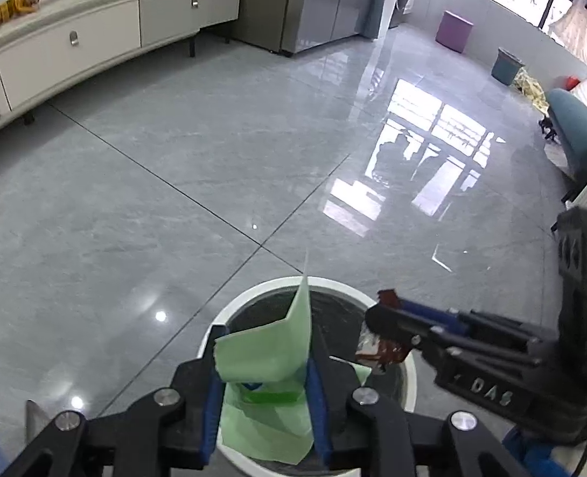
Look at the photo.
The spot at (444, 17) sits 241 cm from the camera.
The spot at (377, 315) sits 18 cm from the camera.
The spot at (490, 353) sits 13 cm from the camera.
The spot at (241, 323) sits 38 cm from the camera.
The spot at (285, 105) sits 115 cm from the camera.
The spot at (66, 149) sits 82 cm from the camera.
